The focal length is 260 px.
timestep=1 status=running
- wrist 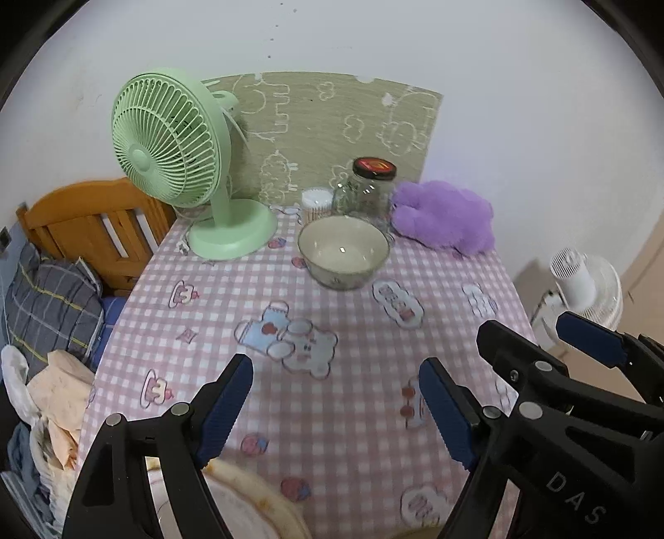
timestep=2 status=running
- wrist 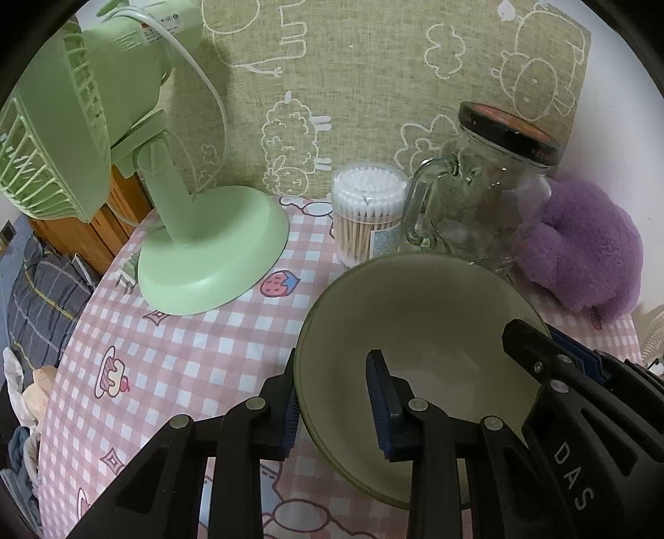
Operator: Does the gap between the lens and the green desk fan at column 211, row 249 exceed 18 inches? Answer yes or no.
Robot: no
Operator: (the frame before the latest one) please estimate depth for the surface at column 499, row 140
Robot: ~14.3 inches
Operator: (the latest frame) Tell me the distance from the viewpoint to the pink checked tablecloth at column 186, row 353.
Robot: ~6.7 inches
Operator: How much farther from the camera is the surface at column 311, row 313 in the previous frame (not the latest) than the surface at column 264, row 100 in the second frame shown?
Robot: 6.1 inches
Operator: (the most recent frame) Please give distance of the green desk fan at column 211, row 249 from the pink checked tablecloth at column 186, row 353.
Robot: ~3.6 inches
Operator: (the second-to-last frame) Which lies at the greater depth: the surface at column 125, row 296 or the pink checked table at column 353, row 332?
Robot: the surface at column 125, row 296
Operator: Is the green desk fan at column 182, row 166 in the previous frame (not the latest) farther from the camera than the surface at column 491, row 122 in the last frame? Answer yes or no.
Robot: yes
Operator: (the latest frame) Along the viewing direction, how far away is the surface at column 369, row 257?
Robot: ~7.7 inches
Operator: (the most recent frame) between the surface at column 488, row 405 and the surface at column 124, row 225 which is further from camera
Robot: the surface at column 124, row 225
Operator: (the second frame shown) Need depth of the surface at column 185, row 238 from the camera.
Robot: ~8.1 inches
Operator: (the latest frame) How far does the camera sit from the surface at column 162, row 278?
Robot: ~7.5 inches
